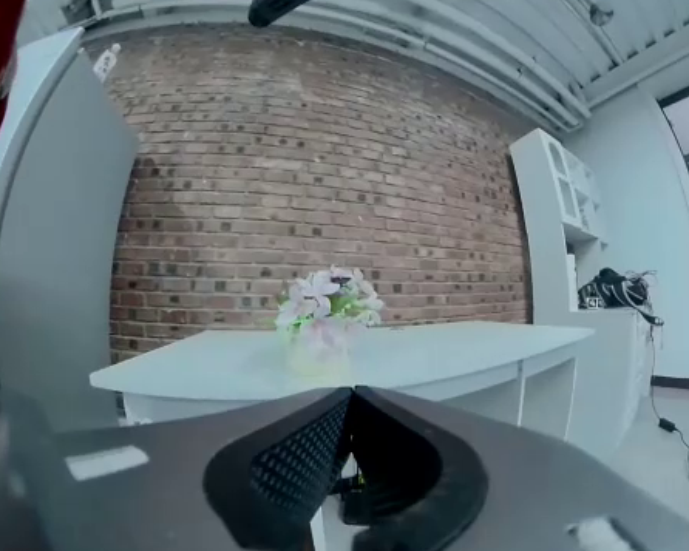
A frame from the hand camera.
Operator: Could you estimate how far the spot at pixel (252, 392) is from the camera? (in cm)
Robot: 28.0 centimeters.
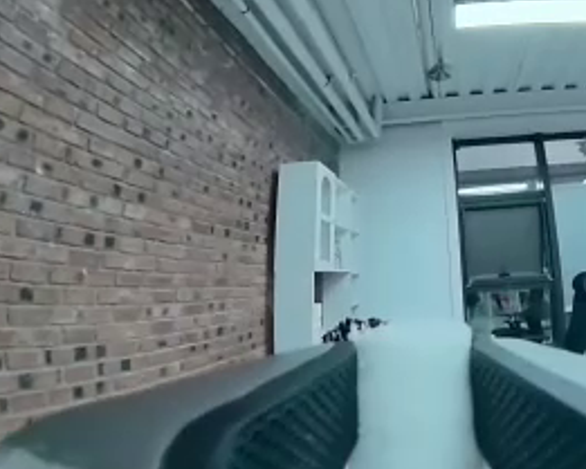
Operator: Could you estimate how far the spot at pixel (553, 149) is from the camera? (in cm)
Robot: 253.7 centimeters.
